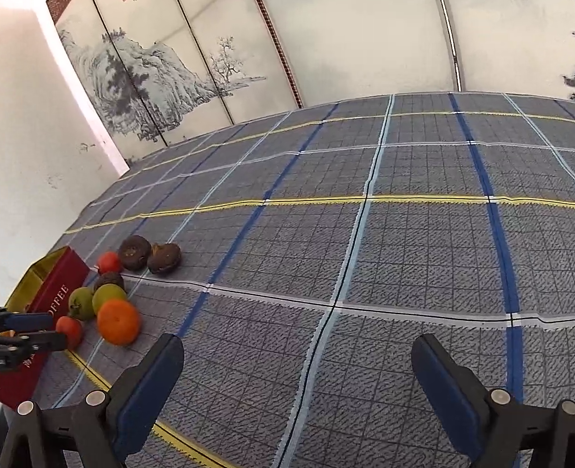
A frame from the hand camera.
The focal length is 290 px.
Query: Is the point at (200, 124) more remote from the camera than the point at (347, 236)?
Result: Yes
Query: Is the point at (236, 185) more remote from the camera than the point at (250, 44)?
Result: No
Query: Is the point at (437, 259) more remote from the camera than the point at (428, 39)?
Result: No
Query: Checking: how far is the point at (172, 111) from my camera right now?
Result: Looks like 131.0 cm.
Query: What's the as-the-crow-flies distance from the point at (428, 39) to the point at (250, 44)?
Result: Close to 57.1 cm.
